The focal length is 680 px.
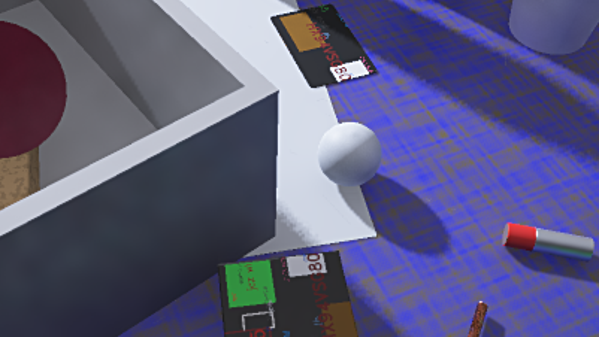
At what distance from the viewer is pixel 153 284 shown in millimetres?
354

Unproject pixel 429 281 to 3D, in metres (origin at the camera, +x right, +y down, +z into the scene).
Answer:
(0.075, 0.065, 0.394)

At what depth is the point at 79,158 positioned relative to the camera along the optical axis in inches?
17.26

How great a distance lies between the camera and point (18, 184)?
390mm

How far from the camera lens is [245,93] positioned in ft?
1.035

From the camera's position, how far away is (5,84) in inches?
12.54

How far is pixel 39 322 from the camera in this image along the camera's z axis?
12.24 inches

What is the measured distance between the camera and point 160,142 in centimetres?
29.4

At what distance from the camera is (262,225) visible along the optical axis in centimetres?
39.1
